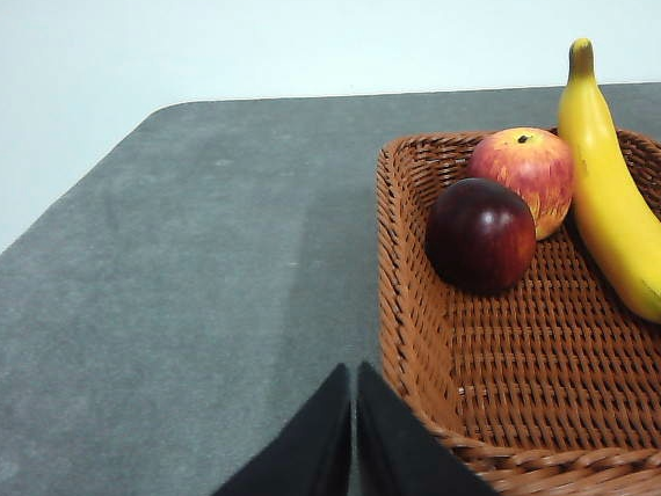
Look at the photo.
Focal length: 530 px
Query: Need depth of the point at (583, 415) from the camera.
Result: About 23.8 centimeters.
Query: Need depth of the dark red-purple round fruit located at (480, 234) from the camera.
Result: About 28.6 centimeters.
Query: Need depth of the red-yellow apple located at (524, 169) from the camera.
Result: About 32.0 centimeters.
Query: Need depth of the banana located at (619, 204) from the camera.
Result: About 31.3 centimeters.
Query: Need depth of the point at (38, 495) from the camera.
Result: About 23.4 centimeters.
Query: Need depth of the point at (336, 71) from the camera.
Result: About 68.6 centimeters.
